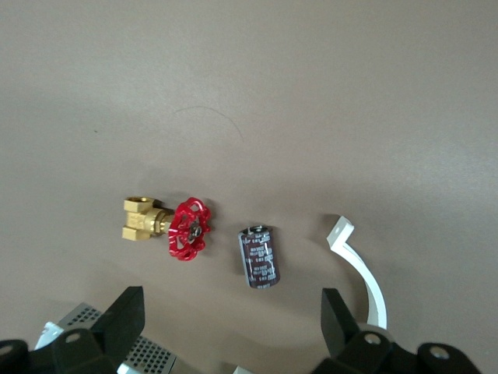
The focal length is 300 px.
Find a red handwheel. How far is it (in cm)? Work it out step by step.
Pixel: (189, 226)
Edges: (179, 258), (199, 200)
Size in the image = sqrt((199 - 179)**2 + (258 - 200)**2) = 61 px
Actual size ~ 4.8 cm
Depth = focal length * actual size / size in the image = 300 * 4.8 / 61 = 23.6 cm
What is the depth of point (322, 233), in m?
0.267
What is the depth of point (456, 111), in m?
0.245
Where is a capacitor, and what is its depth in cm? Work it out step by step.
Pixel: (261, 272)
Edges: (253, 227), (264, 287)
Size in the image = sqrt((264 - 253)**2 + (287 - 227)**2) = 61 px
Actual size ~ 5.0 cm
Depth = focal length * actual size / size in the image = 300 * 5.0 / 61 = 24.6 cm
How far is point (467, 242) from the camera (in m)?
0.259
